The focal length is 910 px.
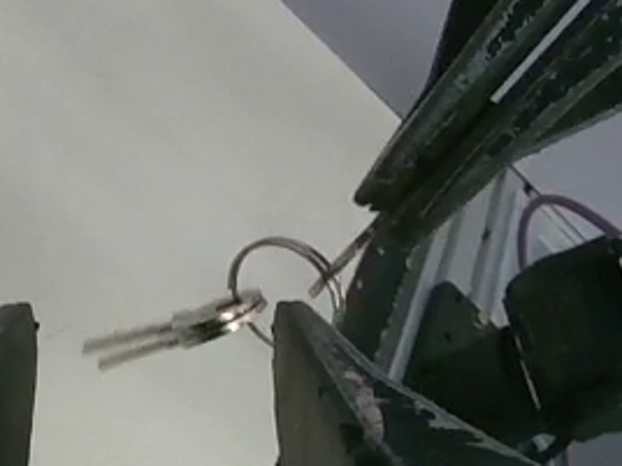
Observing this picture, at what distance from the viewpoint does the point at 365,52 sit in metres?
0.80

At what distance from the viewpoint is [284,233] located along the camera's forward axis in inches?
22.26

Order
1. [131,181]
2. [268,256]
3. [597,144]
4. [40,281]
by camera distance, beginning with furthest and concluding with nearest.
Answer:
[597,144]
[268,256]
[131,181]
[40,281]

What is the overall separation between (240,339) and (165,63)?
190 mm

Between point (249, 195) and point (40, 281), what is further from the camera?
point (249, 195)

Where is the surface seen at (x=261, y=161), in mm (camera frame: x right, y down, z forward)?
(-34, -46, 588)

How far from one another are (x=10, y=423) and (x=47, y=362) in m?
0.30

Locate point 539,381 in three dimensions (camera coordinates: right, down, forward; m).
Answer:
(0.114, 0.075, 0.487)

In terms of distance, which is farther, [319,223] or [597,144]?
[597,144]

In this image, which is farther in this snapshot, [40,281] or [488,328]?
[488,328]

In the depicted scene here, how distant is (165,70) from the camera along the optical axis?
0.57m

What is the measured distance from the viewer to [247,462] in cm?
45.4

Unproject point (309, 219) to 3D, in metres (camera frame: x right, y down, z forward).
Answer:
(-0.003, -0.009, 0.590)

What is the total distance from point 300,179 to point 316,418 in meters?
0.51

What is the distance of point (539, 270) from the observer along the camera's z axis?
50.3cm

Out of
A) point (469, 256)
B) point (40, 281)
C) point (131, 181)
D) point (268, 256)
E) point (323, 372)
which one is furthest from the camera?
point (469, 256)

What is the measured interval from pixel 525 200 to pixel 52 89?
1.499 ft

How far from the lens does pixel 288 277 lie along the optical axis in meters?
0.55

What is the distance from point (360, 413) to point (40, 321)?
33.8 centimetres

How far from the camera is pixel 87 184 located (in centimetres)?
47.0

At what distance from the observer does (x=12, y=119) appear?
0.46 m

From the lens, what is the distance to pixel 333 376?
109 millimetres

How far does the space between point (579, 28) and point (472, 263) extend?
0.56m
